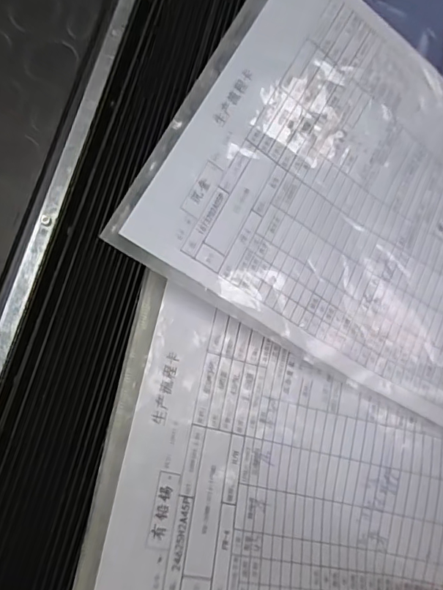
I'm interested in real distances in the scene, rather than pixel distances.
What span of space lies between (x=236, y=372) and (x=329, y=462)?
2.87 inches

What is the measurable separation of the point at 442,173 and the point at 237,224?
0.157m

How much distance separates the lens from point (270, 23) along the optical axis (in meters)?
0.281

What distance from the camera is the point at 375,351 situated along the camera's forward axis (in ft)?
0.894

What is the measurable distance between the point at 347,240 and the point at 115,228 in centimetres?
13.7

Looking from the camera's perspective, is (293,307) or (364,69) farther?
(364,69)

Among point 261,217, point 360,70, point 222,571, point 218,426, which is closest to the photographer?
point 222,571

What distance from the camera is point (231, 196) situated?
265 mm

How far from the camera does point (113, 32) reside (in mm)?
390

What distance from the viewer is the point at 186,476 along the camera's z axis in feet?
0.749

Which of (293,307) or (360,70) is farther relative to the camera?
(360,70)

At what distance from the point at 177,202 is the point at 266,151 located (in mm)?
64

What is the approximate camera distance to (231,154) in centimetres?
26.9

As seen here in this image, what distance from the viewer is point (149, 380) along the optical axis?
0.240 metres

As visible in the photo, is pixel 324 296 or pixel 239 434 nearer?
pixel 239 434

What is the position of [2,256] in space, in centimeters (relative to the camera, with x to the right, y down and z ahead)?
(-15.0, -2.4, 33.5)

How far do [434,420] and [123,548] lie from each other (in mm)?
183

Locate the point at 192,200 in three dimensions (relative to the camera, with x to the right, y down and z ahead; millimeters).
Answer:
(-14, -49, 257)

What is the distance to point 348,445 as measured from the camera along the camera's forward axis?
10.26 inches

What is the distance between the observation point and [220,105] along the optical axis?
0.270 metres

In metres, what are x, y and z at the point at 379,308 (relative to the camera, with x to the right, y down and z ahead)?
(0.096, 0.010, 0.280)

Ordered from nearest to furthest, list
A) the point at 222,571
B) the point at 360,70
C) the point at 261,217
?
the point at 222,571
the point at 261,217
the point at 360,70

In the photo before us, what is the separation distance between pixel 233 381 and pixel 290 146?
0.464ft
